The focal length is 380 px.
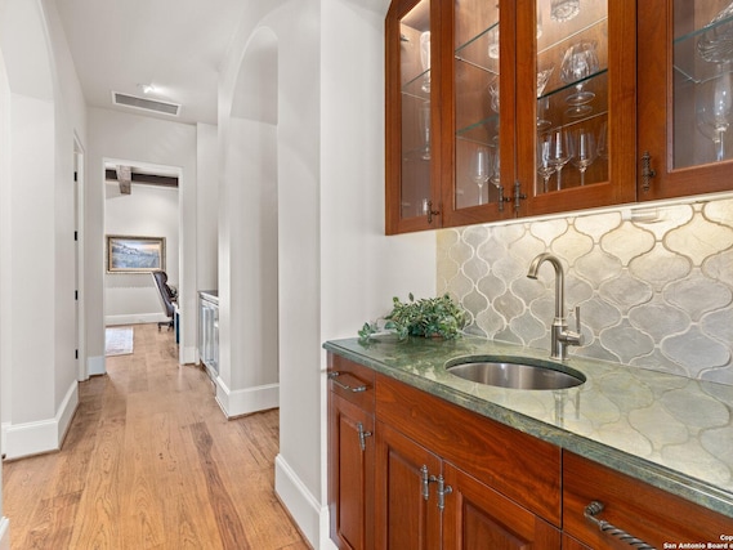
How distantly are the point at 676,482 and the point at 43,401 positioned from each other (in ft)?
11.3

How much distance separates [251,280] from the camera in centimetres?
335

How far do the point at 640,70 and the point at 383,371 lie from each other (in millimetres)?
1077

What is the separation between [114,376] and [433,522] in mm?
4598

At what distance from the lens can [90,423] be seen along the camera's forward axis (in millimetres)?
3108

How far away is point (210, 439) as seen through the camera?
2.85 metres

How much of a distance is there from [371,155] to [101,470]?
253cm

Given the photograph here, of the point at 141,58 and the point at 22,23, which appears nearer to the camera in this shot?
the point at 22,23

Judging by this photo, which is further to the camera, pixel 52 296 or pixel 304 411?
pixel 52 296

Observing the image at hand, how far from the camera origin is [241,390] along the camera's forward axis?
10.9 feet

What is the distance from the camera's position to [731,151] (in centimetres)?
83

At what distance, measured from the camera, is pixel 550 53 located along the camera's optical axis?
1191 mm

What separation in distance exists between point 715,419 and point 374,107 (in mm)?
1647

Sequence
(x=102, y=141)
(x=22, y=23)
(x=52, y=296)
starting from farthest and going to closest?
1. (x=102, y=141)
2. (x=52, y=296)
3. (x=22, y=23)

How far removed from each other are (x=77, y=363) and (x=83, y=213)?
63.3 inches

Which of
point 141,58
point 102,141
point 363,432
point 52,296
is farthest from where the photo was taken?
point 102,141

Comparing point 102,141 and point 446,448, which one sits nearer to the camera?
point 446,448

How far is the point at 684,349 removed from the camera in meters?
1.12

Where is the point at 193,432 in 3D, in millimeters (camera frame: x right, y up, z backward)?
(-1344, -1223, -2976)

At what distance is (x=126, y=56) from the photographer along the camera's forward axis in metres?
3.54

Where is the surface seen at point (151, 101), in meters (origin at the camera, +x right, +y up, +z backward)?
(-2.51, 2.03, -4.46)

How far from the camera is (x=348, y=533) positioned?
151 centimetres

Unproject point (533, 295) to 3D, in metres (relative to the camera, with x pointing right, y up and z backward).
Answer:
(0.66, -0.08, -1.53)
